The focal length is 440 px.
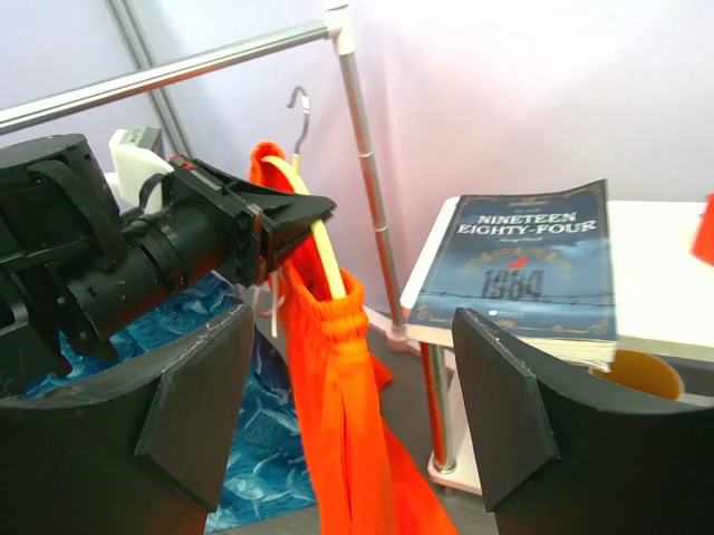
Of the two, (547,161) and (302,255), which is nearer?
(302,255)

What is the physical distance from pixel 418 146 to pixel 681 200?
0.349 m

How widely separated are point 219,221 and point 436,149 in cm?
42.8

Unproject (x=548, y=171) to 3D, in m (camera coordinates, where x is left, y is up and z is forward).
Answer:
(-0.259, 0.131, 0.594)

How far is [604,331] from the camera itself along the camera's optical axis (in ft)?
0.940

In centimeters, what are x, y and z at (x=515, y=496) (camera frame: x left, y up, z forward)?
(-3.3, -4.9, 9.2)

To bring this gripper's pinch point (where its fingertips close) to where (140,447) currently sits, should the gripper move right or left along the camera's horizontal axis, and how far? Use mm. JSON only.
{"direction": "left", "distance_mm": 35}

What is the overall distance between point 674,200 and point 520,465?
600 millimetres

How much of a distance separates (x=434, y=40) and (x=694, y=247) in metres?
0.387

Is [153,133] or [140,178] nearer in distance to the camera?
[140,178]

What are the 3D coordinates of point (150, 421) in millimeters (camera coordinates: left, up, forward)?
(38, -28, 78)

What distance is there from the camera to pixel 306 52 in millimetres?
649

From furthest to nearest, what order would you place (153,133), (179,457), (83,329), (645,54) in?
(645,54)
(153,133)
(83,329)
(179,457)

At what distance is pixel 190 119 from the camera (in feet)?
2.709

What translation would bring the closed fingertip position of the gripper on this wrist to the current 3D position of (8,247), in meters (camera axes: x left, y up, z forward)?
(0.180, 0.028, 0.077)

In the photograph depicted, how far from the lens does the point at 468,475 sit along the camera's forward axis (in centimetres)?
53.6

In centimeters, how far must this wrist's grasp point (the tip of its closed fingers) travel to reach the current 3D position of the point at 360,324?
17.8

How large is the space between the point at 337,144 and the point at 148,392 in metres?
0.679

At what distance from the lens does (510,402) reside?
0.314ft

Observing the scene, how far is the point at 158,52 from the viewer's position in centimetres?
75.1

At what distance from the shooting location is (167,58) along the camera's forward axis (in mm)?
751

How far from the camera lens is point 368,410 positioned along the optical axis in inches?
13.23

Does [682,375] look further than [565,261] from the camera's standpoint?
Yes

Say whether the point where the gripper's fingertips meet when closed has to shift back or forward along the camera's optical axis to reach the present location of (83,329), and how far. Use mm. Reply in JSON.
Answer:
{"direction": "forward", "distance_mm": 110}

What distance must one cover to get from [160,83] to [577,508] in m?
0.479

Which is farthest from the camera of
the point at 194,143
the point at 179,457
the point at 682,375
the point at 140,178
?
the point at 194,143

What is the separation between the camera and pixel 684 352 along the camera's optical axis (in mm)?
305
